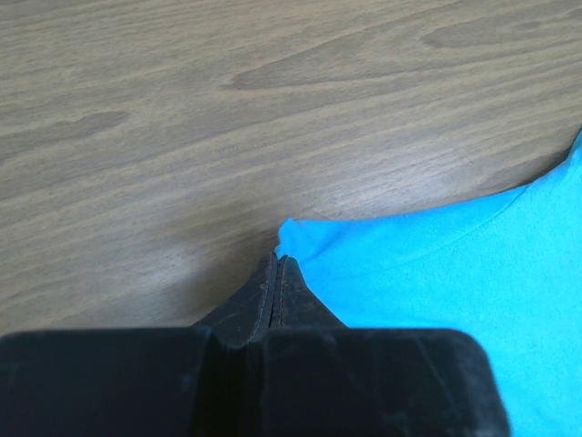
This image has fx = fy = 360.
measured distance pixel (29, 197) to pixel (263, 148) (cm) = 11.2
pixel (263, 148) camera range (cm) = 18.8
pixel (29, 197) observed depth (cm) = 16.4
